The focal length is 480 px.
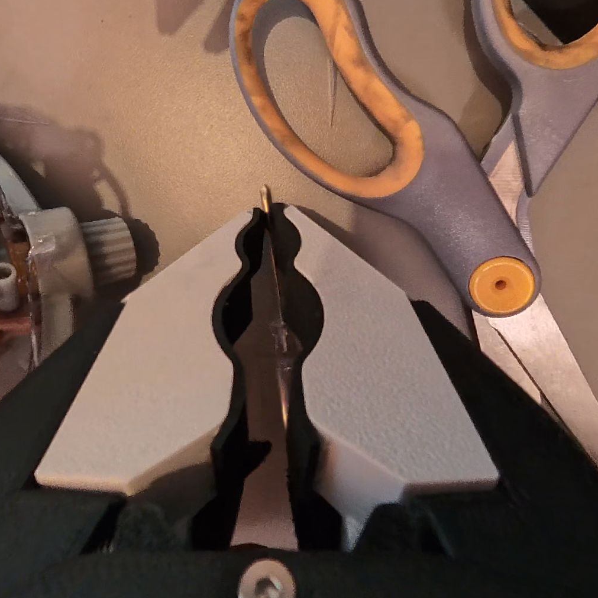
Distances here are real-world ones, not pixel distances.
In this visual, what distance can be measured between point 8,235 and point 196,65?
0.074 meters

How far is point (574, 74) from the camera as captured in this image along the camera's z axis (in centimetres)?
11.6

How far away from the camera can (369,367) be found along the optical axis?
8.3cm

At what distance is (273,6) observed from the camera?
0.445 ft

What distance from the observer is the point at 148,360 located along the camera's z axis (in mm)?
81

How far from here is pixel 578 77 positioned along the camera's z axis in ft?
0.381

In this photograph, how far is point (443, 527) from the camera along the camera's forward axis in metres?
0.062

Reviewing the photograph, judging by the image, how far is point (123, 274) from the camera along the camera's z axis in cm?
14.3

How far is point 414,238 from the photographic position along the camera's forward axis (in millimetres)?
151

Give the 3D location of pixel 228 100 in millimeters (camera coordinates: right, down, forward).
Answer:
(-23, -63, 143)

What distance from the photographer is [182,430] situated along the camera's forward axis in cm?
7.1

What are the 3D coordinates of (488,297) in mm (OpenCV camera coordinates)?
(52, -2, 138)

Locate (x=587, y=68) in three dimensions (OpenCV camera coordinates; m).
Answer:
(0.069, -0.057, 0.115)
